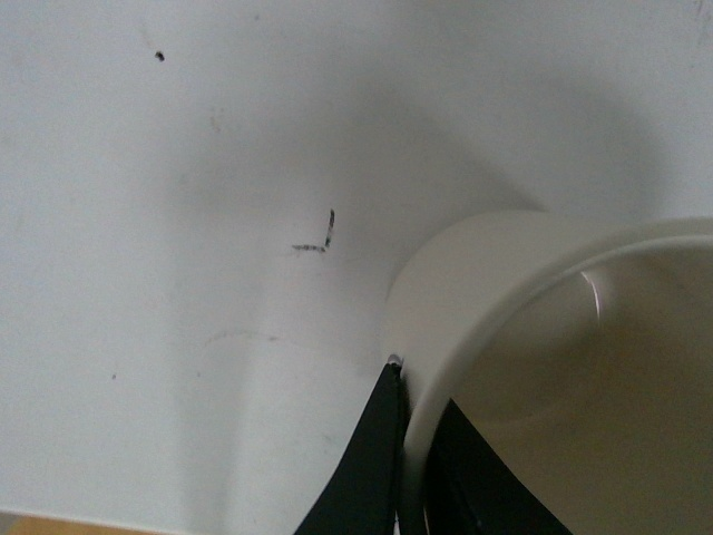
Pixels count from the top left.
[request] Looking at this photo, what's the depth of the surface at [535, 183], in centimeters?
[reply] 15.6 centimeters
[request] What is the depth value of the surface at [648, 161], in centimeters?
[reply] 15.5 centimeters
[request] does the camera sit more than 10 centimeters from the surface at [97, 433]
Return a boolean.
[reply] True
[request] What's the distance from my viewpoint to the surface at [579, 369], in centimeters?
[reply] 15.7 centimeters
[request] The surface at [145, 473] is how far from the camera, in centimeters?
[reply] 17.0 centimeters
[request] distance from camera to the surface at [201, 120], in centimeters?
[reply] 15.2 centimeters
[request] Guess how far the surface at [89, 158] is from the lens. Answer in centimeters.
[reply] 15.2 centimeters
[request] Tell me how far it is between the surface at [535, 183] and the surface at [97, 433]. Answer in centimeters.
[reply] 18.6 centimeters
